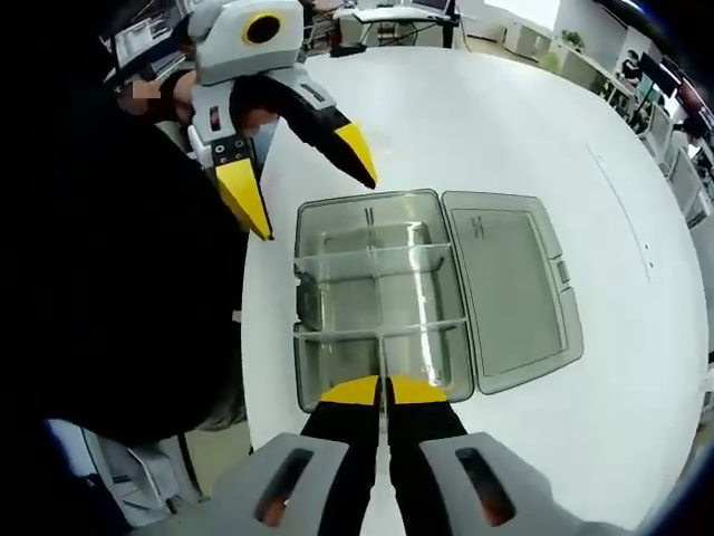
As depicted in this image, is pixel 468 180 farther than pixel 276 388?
Yes

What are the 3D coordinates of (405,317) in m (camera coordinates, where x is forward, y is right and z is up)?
(0.196, 0.026, -0.038)

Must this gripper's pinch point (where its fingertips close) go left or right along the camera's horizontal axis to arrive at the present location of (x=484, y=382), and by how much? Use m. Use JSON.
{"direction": "right", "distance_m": 0.066}

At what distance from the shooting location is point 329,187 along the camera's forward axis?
0.25 meters

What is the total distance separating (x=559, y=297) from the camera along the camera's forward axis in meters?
0.17

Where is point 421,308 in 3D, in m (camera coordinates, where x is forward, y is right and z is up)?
(0.198, 0.040, -0.030)

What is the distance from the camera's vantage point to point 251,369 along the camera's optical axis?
18.7 cm

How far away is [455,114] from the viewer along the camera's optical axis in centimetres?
29.5

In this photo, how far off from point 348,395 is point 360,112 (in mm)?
371

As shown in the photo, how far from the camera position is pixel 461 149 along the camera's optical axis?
26.5cm

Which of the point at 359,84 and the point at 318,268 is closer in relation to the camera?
the point at 318,268

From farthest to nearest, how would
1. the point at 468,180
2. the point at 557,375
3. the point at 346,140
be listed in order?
the point at 468,180
the point at 557,375
the point at 346,140

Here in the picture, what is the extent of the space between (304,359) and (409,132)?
299mm

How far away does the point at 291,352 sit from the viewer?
19.1cm

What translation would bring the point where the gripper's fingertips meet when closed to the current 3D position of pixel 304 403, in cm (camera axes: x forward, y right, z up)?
(0.5, -5.7, -3.0)

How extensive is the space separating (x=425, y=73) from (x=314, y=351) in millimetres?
545

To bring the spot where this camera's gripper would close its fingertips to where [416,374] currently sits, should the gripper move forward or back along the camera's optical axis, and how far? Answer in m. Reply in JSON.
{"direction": "forward", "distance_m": 0.051}

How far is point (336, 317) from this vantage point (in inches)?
7.85

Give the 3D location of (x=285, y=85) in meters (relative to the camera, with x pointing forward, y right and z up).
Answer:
(0.125, -0.066, 0.139)

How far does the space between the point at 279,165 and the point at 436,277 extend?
0.24m

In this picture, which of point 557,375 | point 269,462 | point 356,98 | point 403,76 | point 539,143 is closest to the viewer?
point 269,462

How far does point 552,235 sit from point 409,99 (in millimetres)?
307

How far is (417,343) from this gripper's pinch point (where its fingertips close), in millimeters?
65

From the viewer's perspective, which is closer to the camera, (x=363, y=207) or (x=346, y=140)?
(x=346, y=140)

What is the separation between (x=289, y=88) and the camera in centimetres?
12.7

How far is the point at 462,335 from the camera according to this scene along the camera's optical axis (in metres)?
0.15

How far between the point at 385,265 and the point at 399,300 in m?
0.03
